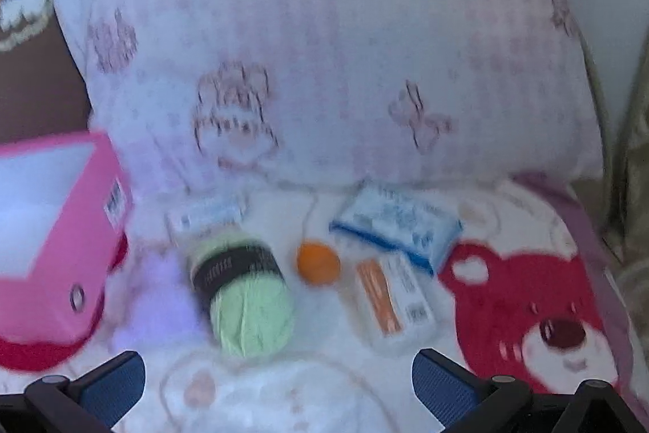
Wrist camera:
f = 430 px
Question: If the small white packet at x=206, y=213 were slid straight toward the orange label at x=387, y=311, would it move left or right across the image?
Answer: right

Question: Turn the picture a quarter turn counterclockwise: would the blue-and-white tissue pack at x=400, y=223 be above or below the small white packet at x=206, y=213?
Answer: above

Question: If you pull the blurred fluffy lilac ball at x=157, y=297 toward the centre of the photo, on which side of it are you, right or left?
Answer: right

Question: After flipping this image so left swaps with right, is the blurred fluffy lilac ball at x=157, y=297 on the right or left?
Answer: right

